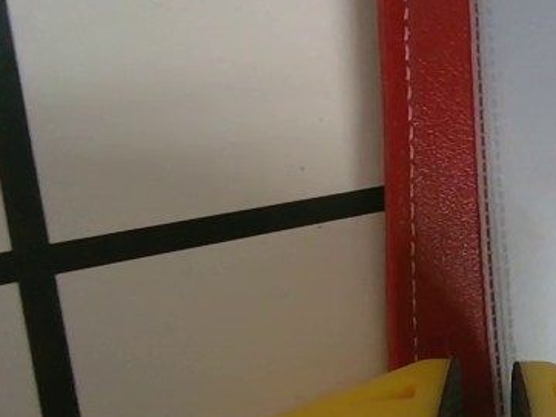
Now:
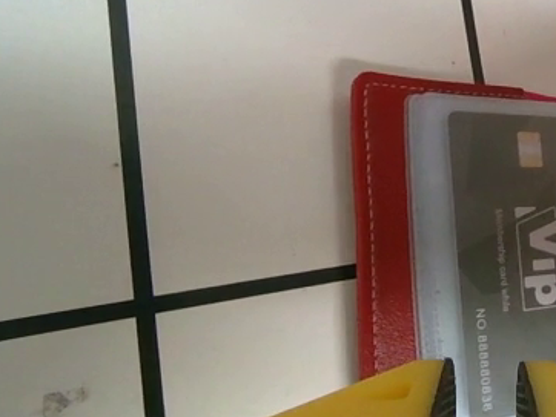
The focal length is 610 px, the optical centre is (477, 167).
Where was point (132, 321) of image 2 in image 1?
[14, 287]
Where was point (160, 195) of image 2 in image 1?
[51, 61]
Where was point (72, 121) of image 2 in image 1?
out of view
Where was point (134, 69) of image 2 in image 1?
out of view
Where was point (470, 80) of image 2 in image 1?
out of view
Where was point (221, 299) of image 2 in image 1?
[178, 246]
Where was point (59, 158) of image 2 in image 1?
out of view
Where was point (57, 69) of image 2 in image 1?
out of view
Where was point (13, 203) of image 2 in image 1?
out of view
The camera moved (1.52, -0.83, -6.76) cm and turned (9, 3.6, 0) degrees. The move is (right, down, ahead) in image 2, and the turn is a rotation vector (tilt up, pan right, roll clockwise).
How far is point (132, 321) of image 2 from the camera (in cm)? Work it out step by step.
Same point in image 1: (14, 287)
Lens distortion: too large to triangulate
Depth ≈ 13.5 cm
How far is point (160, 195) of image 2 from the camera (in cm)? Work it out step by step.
Same point in image 1: (51, 61)
Lens distortion: too large to triangulate
Depth ≈ 14.2 cm
